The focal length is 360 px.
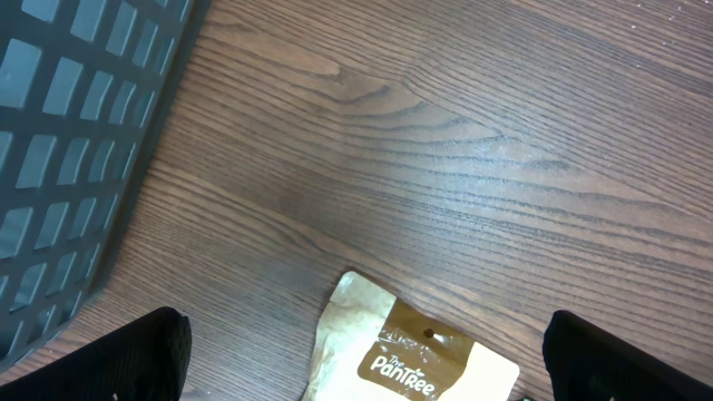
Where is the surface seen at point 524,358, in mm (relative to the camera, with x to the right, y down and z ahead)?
(128, 122, 279)

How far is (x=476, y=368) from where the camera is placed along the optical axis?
0.277 m

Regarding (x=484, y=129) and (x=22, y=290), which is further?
(x=484, y=129)

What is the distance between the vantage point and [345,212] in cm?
27.6

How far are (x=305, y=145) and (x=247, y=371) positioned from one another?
0.611 ft

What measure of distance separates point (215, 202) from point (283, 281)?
8.1cm

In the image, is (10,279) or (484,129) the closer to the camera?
(10,279)

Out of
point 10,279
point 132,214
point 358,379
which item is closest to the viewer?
point 10,279

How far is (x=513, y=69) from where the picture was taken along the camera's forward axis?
0.867 ft

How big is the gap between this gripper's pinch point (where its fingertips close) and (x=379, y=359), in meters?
0.186

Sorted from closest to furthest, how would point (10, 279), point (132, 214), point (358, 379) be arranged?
point (10, 279), point (358, 379), point (132, 214)

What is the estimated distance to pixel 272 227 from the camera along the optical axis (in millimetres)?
278

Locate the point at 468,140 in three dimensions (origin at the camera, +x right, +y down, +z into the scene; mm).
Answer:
(81, -45, 269)

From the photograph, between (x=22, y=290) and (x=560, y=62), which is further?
(x=560, y=62)

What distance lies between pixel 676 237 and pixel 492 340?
0.516 feet

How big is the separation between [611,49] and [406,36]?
0.150m

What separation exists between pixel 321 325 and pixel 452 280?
0.343 feet

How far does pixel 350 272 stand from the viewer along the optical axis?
10.85 inches

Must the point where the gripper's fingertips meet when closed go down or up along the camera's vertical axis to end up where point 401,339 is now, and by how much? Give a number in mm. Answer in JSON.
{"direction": "down", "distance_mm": 67}

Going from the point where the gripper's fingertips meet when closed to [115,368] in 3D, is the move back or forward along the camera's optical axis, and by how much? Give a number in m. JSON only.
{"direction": "back", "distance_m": 0.021}

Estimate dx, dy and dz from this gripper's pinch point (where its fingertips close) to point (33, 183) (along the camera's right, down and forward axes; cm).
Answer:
(-15.0, -4.2, 7.1)

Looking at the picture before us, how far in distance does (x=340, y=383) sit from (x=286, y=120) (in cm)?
19.6

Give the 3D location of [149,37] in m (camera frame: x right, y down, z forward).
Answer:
(-0.121, -0.095, 0.206)

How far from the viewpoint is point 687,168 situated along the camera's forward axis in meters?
0.265

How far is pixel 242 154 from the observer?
0.902ft

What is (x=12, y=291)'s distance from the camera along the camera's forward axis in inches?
7.16

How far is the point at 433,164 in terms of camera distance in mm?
271
